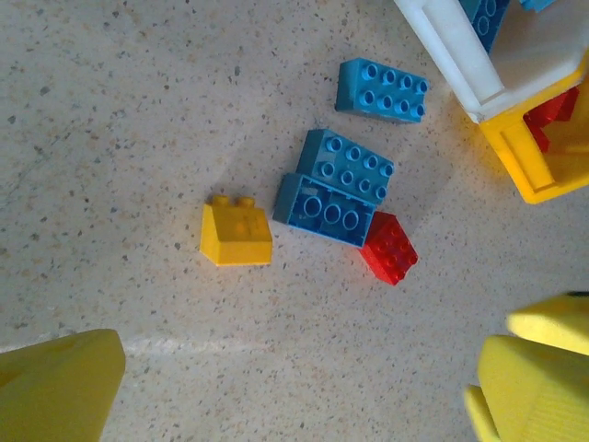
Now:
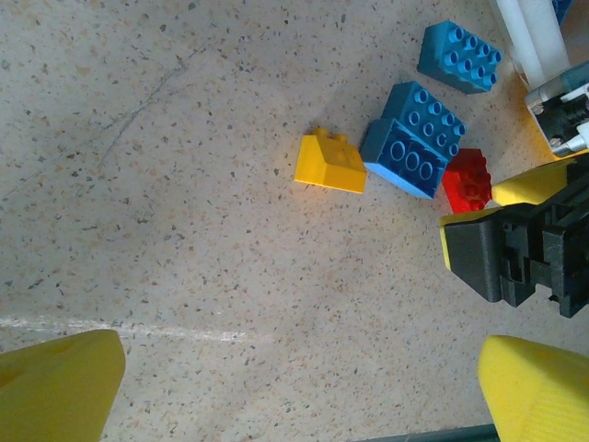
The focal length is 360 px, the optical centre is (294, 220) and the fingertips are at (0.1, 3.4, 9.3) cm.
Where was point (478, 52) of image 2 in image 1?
[399, 86]
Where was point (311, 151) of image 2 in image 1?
[209, 224]
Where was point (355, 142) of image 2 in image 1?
[268, 199]
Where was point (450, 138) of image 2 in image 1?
[376, 181]
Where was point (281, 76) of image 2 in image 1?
[168, 146]
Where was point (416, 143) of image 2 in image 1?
[335, 193]
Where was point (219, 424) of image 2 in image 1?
out of view
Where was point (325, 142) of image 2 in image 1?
[223, 214]
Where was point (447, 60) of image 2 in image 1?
[362, 100]
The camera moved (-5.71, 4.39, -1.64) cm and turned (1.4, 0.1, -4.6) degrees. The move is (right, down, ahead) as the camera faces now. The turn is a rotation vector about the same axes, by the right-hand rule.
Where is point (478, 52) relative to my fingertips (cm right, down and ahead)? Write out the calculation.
Same point in image 1: (399, 86)
Lens distortion: small
With the camera's turn undone = (399, 86) rotated by (-1.4, -0.1, 4.6) degrees = (407, 105)
Shift in x = 407 − 478 = -71 px
Pixels from centre = 407 − 294 = 113 px
Depth = (focal length × move right − pixels from centre × move ahead) / shift = (360 × (-5.71) − 113 × (-1.64)) / (-71) = (-2055.6 − (-185.32)) / (-71) = -1870.28 / (-71) = 26.3 cm
Right of the camera ≈ 13.6 cm
Down from the camera ≈ -12.4 cm
Offset = (right, down, depth) − fingertips = (13.6, -12.4, 26.3) − (0.1, 3.4, 9.3) = (13.5, -15.8, 17.0) cm
Is that point where the fingertips would close? no
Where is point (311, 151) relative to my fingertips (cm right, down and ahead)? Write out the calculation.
Same point in image 1: (209, 224)
Lens distortion: small
With the camera's turn undone = (209, 224) rotated by (-1.4, -0.1, 4.6) degrees = (208, 226)
Shift in x = 208 − 311 = -103 px
Pixels from centre = 208 − 294 = -86 px
Depth = (focal length × move right − pixels from centre × move ahead) / shift = (360 × (-5.71) − (-86) × (-1.64)) / (-103) = (-2055.6 − 141.04) / (-103) = -2196.64 / (-103) = 21.3 cm
Right of the camera = (x − centre x) × depth / focal length = (311 − 294) × 21.3 / 360 = 1.0 cm
Down from the camera = (y − centre y) × depth / focal length = (151 − 220) × 21.3 / 360 = -4.1 cm
Offset = (right, down, depth) − fingertips = (1.0, -4.1, 21.3) − (0.1, 3.4, 9.3) = (0.9, -7.5, 12.0) cm
Is that point where the fingertips would close? no
